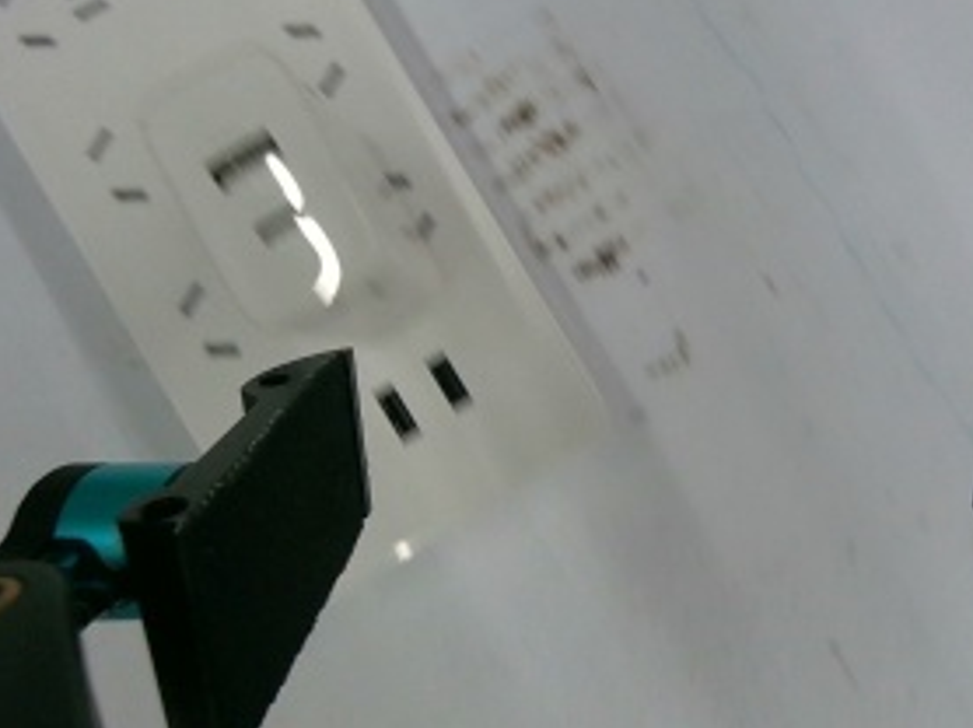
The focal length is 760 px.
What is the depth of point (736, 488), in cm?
21.0
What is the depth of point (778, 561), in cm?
20.9
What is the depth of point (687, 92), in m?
0.213
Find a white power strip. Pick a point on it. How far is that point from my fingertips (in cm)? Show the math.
Where the fingertips would meet: at (650, 386), depth ≈ 11.2 cm
White power strip: at (190, 78), depth ≈ 17.7 cm
Ahead = object depth - fingertip depth = 17.7 - 11.2 = 6.5 cm
Right of the fingertips ≈ -10.2 cm
Down from the fingertips ≈ -6.8 cm
Straight-line distance = √(ahead² + right² + down²) = √(6.5² + (-10.2)² + (-6.8)²) = 13.9 cm
